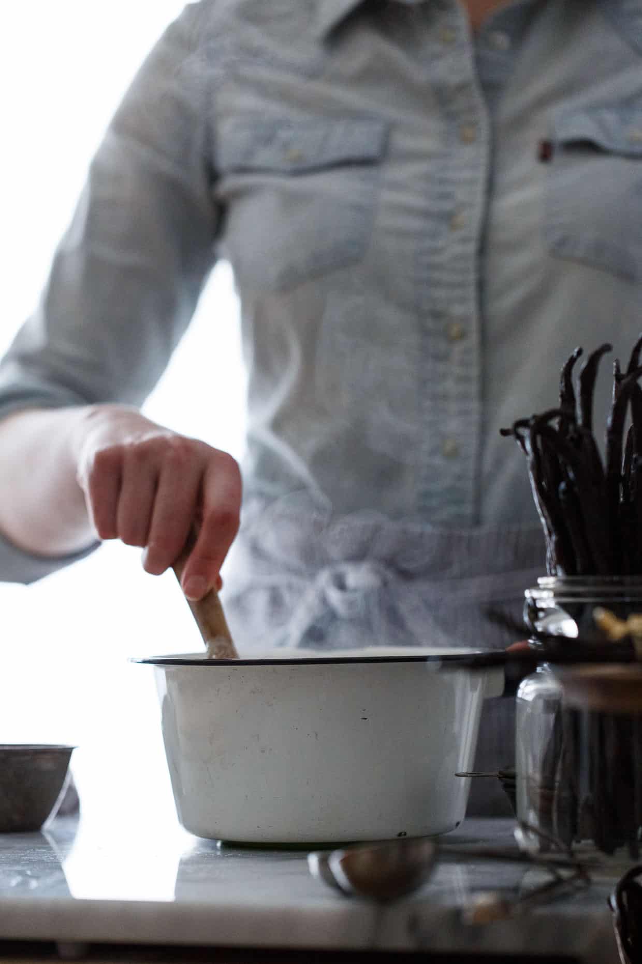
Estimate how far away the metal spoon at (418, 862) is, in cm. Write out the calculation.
Edge pixels: (323, 881), (569, 852)
Physical size across the line of sight ≈ 10.7 cm
Size in pixels = sqrt((569 - 323)^2 + (881 - 852)^2) = 248 px
Focal length ≈ 2480 px
Depth = focal length * physical size / size in pixels = 2480 * 10.7 / 248 = 107.0 cm
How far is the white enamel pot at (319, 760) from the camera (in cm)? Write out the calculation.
Edge pixels: (157, 693), (502, 688)
Physical size across the line of sight ≈ 16.9 cm
Size in pixels = sqrt((502 - 157)^2 + (693 - 688)^2) = 345 px
Depth = focal length * physical size / size in pixels = 2480 * 16.9 / 345 = 121.5 cm
